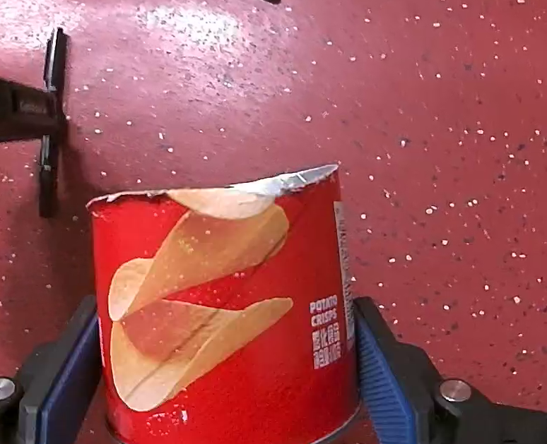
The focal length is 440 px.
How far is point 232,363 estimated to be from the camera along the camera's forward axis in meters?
0.079

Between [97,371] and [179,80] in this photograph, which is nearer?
[97,371]

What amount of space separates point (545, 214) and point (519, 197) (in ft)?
0.067

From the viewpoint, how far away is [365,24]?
246 mm

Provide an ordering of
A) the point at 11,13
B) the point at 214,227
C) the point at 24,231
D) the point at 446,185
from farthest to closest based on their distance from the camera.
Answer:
the point at 11,13 → the point at 24,231 → the point at 446,185 → the point at 214,227

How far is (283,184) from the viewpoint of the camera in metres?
0.085

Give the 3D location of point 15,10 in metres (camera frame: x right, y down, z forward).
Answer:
(-0.209, -0.173, 0.282)

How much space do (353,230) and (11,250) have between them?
217 mm

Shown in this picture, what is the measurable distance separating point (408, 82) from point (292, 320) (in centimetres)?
19.9

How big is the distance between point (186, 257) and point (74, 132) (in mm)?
221

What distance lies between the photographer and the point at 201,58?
255 mm

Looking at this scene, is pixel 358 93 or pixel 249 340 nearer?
pixel 249 340

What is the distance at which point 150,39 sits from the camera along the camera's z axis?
0.857ft

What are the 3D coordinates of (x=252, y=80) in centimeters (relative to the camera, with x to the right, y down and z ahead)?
(-1.2, -8.4, 24.9)

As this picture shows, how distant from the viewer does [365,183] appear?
0.769 ft

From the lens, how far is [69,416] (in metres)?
0.077

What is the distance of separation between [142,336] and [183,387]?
0.042 ft

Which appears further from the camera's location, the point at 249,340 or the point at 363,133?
the point at 363,133

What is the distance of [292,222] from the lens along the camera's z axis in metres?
0.085

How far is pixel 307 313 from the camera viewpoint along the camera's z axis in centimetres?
8.6

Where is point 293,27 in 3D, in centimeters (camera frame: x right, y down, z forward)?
(1.4, -11.9, 25.1)

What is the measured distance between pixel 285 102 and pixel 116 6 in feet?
0.480

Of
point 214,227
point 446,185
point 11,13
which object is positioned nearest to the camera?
point 214,227
